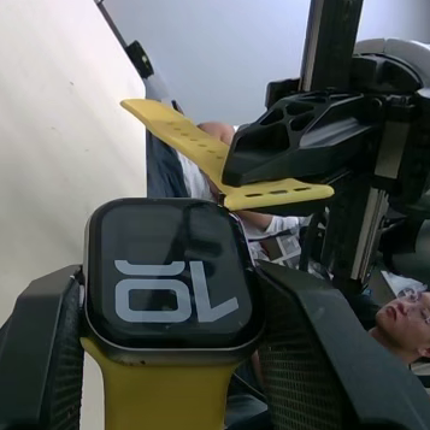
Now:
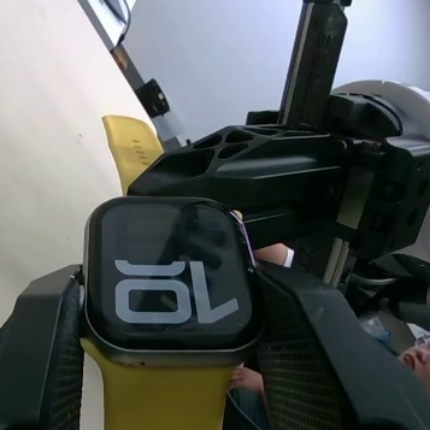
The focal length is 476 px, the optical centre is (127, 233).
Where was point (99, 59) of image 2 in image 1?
[86, 11]
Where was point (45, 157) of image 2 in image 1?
[38, 101]
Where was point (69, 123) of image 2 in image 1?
[60, 71]
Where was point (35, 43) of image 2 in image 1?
out of view
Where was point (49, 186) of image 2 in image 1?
[44, 130]
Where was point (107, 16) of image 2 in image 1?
out of view
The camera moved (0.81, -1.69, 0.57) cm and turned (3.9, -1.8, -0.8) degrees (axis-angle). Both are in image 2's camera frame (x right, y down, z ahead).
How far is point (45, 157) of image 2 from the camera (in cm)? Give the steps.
Match in image 1: (38, 101)
Lens distortion: small
Corrected for the turn = (38, 101) rotated by (-3.9, 1.8, 0.8) degrees = (56, 135)
Disparity in y = 135 - 157 = -22 px
Pixels from centre = 135 - 233 = -98 px
Depth = (focal length * move down - pixels from centre * move ahead) / disparity = (476 * (-1.69) - (-98) * 0.57) / (-22) = (-804.44 - (-55.86)) / (-22) = -748.58 / (-22) = 34.0 cm
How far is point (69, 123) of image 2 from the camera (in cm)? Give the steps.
Match in image 1: (60, 71)
Lens distortion: small
Corrected for the turn = (60, 71) rotated by (-3.9, 1.8, 0.8) degrees = (78, 106)
Disparity in y = 106 - 123 = -17 px
Pixels from centre = 106 - 233 = -127 px
Depth = (focal length * move down - pixels from centre * move ahead) / disparity = (476 * (-1.69) - (-127) * 0.57) / (-17) = (-804.44 - (-72.39)) / (-17) = -732.05 / (-17) = 43.1 cm
